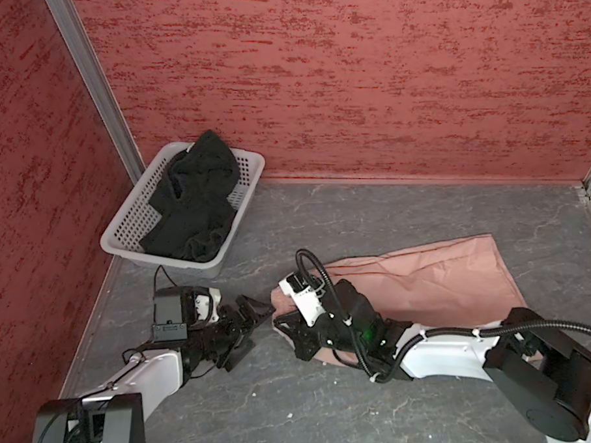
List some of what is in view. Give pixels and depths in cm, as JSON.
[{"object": "black shorts in basket", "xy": [202, 178], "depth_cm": 110.8}, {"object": "white perforated plastic basket", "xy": [249, 164], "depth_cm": 116.3}]
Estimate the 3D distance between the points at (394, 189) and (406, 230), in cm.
14.3
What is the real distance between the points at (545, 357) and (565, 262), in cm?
59.1
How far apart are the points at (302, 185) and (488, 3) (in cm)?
60.2
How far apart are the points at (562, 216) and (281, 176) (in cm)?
72.8
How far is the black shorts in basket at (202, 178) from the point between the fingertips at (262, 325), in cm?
40.5
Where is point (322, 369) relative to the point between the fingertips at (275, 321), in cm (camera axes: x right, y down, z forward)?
8.3, 10.3, 4.6
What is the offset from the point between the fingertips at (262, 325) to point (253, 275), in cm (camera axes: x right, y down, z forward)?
-4.5, -8.3, 13.7
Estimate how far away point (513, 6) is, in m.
0.905
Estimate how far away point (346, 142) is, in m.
1.175
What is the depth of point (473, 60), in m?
0.989
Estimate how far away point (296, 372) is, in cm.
91.2
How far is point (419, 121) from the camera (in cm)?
111.6
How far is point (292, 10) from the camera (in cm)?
90.8
